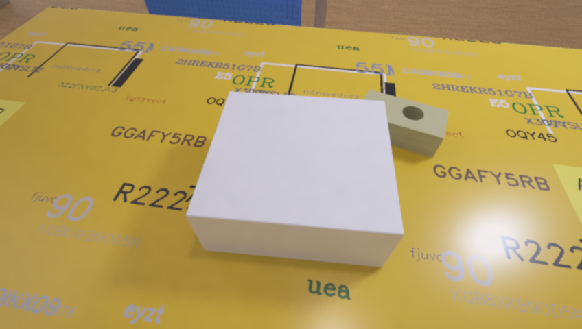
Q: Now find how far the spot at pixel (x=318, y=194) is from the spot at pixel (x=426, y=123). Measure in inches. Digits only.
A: 7.1
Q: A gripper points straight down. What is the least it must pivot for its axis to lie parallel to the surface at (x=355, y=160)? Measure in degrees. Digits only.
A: 90
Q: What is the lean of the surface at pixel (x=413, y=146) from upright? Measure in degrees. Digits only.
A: 0
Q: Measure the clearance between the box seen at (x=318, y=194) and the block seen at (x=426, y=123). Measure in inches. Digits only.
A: 0.3
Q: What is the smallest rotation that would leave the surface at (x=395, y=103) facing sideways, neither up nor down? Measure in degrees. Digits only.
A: 90
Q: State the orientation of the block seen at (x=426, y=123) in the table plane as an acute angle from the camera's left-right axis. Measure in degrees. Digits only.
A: 24
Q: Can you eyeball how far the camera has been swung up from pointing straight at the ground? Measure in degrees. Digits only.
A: 38
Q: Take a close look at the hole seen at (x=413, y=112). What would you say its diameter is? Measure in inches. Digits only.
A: 1.0
